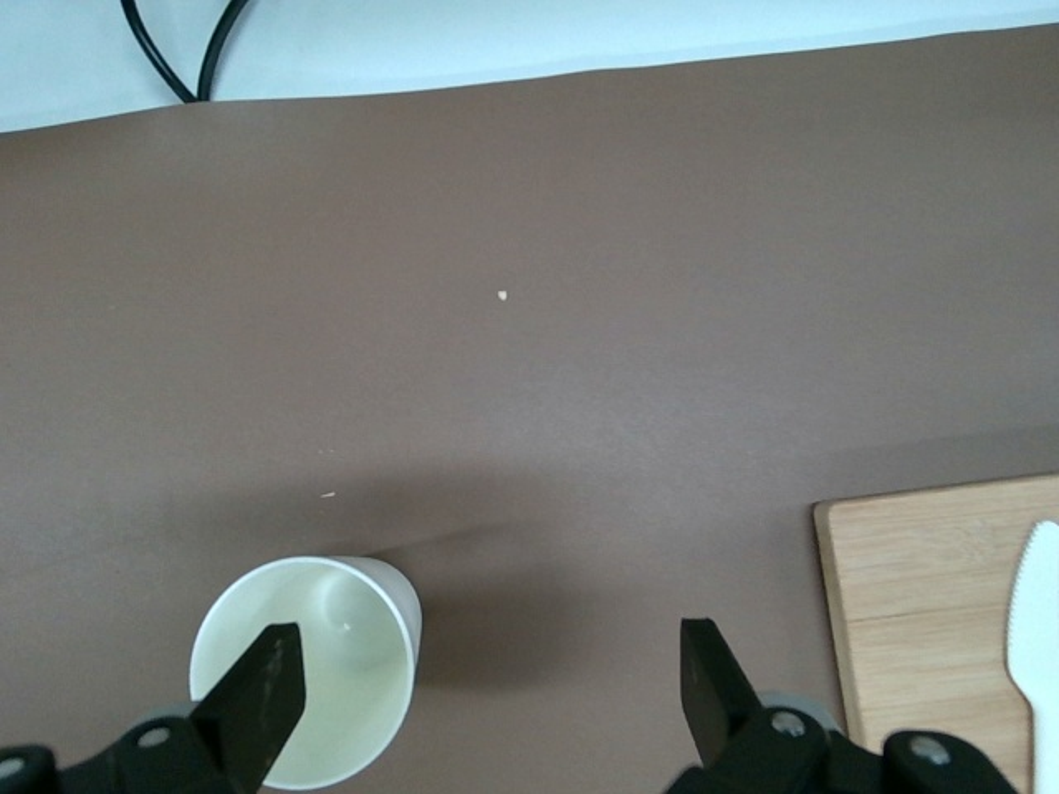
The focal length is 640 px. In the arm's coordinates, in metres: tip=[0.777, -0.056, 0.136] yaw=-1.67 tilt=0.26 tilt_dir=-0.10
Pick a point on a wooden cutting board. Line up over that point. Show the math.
Wooden cutting board: pixel (920, 563)
Spot straight below the gripper: (508, 568)
Error right in the picture ≈ 0.188 m
Error up in the picture ≈ 0.001 m
Picture right, in the arm's axes = (cos(yaw), sin(yaw)) = (cos(-1.67), sin(-1.67)) = (-0.099, -0.995)
Picture up, in the arm's axes = (-sin(yaw), cos(yaw)) = (0.995, -0.099)
Move = error right × picture right + error up × picture up = 0.188 × (-0.099, -0.995) + 0.001 × (0.995, -0.099) = (-0.018, -0.187) m
New position = tip + move = (0.777, -0.056) + (-0.018, -0.187) = (0.759, -0.243) m
Distance to move = √((-0.018)² + (-0.187)²) = 0.188 m
Lined up before moving (within 0.02 m)? 0.188 ≥ 0.02, so no
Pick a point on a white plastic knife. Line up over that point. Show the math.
White plastic knife: pixel (1031, 604)
Spot straight below the gripper: (508, 568)
Error right in the picture ≈ 0.235 m
Error up in the picture ≈ -0.019 m
Picture right, in the arm's axes = (cos(yaw), sin(yaw)) = (cos(-1.67), sin(-1.67)) = (-0.099, -0.995)
Picture up, in the arm's axes = (-sin(yaw), cos(yaw)) = (0.995, -0.099)
Move = error right × picture right + error up × picture up = 0.235 × (-0.099, -0.995) + (-0.019) × (0.995, -0.099) = (-0.042, -0.232) m
New position = tip + move = (0.777, -0.056) + (-0.042, -0.232) = (0.735, -0.288) m
Distance to move = √((-0.042)² + (-0.232)²) = 0.236 m
Lined up before moving (within 0.02 m)? 0.236 ≥ 0.02, so no
